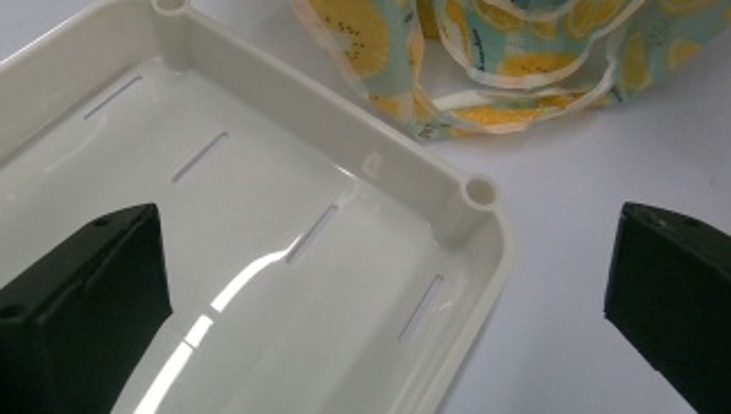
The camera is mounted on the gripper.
[request] Say whether the spot at pixel x=87, y=401 is located less than 8 cm from the camera that shot this.
[reply] Yes.
[request] Guess how far the spot at pixel x=200, y=139 is from the lens. I need it in cm.
[reply] Roughly 22.5 cm.
[request] For the spot at pixel x=370, y=182 and the spot at pixel x=643, y=311, whose distance to the camera is larger?
[reply] The spot at pixel x=370, y=182.
